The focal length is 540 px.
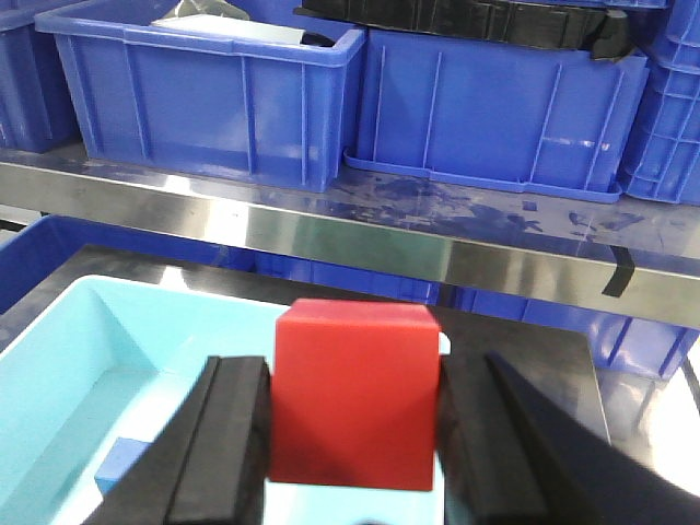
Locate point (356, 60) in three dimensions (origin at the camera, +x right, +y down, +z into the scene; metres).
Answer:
(0.006, -0.212, 0.624)

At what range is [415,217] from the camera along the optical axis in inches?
23.33

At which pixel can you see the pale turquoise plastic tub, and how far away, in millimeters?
(65, 362), 444 millimeters

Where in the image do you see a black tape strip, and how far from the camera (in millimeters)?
(620, 272), 536 millimeters

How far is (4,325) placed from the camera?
1.788 feet

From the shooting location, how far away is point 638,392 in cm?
112.8

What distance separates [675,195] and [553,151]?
15.9 centimetres

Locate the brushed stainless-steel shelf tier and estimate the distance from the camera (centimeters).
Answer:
[438,223], 58.3 centimeters

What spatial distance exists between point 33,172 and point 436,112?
0.479m

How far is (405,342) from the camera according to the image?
106 millimetres

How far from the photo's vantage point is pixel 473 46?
0.625 meters

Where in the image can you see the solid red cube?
(356, 395)

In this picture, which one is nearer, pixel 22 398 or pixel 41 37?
pixel 22 398

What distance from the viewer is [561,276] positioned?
550mm

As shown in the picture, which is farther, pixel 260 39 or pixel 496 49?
pixel 496 49

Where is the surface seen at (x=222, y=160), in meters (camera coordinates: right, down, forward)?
(-0.152, -0.101, 0.646)

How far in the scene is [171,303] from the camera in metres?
0.459

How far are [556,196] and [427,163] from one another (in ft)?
0.545

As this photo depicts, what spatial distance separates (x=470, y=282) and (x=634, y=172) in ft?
0.904

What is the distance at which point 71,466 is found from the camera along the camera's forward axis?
42.2 centimetres

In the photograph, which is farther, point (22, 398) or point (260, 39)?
point (260, 39)
